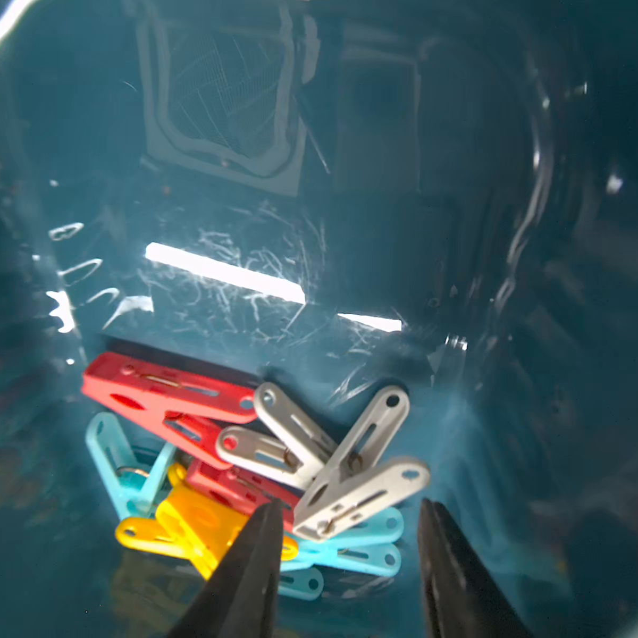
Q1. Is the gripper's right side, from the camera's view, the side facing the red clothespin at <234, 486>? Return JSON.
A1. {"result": "no"}

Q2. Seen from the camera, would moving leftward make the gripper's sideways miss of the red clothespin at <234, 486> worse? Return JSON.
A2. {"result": "no"}

